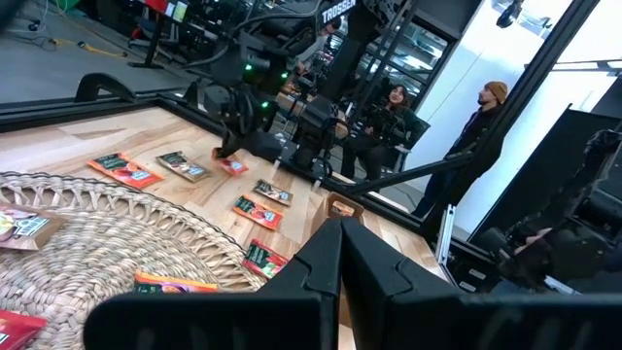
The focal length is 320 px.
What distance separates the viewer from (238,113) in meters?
0.506

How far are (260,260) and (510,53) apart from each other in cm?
350.3

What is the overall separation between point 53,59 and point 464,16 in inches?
150.89

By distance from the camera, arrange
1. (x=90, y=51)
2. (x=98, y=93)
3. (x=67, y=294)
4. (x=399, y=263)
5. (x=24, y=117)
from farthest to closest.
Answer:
(x=90, y=51) > (x=98, y=93) > (x=24, y=117) > (x=67, y=294) > (x=399, y=263)

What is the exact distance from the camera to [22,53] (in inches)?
103.24

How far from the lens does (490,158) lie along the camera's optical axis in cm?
74.6

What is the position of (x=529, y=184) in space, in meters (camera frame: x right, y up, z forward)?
(1.364, -0.041, 1.968)

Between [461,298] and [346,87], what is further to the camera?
[346,87]

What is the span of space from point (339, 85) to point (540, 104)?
113.13 inches

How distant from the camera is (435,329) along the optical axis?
41mm

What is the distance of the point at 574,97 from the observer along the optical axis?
2579mm

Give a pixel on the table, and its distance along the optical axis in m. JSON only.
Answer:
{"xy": [219, 206], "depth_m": 0.471}

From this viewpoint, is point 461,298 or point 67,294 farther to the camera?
point 67,294

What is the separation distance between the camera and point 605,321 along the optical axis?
0.116 ft

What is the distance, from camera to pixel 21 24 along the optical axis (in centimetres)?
307.0

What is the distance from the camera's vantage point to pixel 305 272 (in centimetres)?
6.7

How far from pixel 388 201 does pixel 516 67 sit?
299.4cm

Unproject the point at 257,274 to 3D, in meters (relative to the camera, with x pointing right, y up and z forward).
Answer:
(-0.066, -0.114, 0.369)
